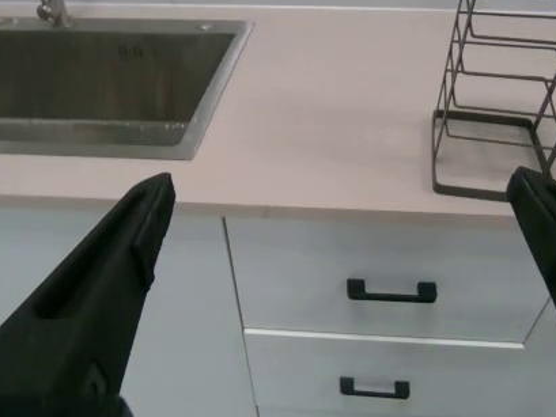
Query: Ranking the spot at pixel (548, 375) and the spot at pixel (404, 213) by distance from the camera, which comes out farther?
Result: spot at pixel (548, 375)
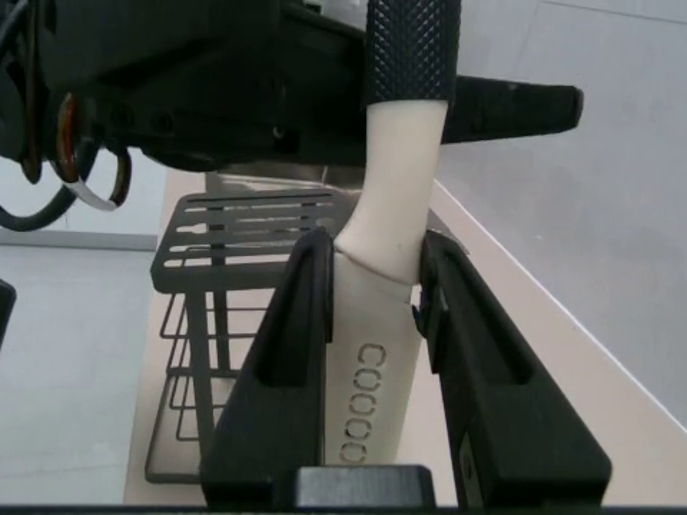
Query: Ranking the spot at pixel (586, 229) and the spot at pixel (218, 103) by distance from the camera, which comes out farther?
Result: spot at pixel (586, 229)
